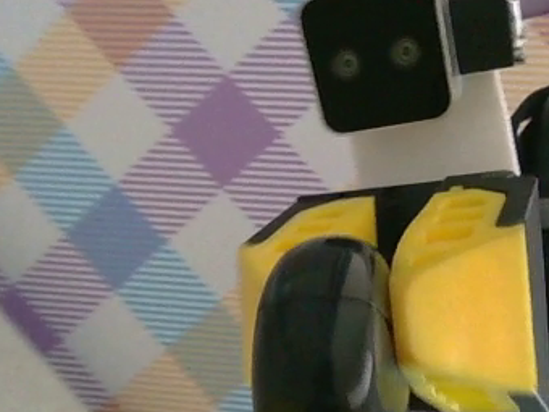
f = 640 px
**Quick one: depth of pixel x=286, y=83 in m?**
0.692 metres.

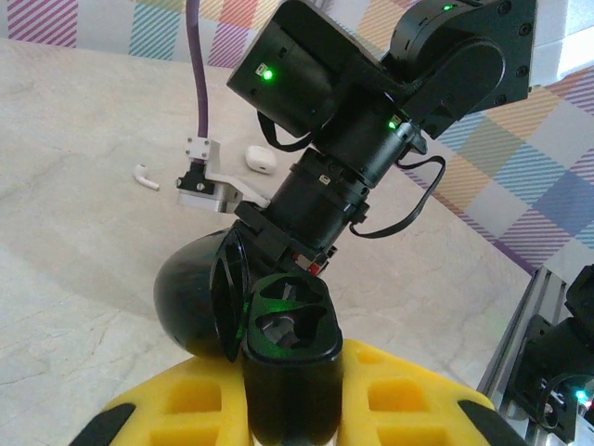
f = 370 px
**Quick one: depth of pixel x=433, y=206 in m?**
0.690 metres.

